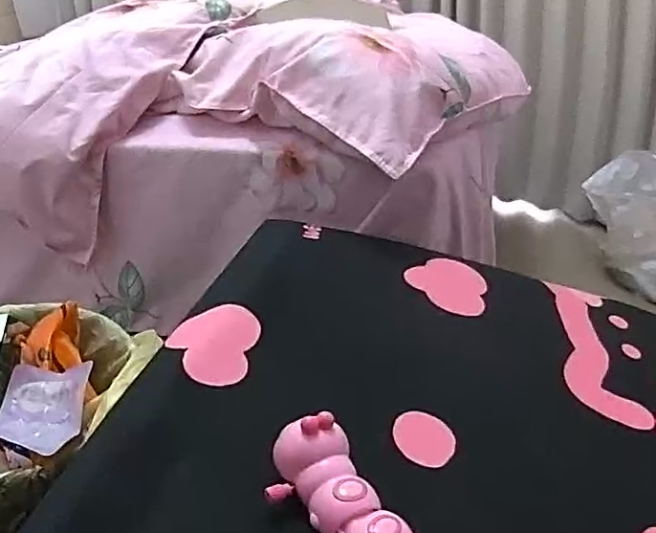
Is there a black table in view? True or false? True
Point to the pink caterpillar toy, then give the depth in mm. Don't guess: give 'unknown' if it isn't shown. (375, 521), 237 mm
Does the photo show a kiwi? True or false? False
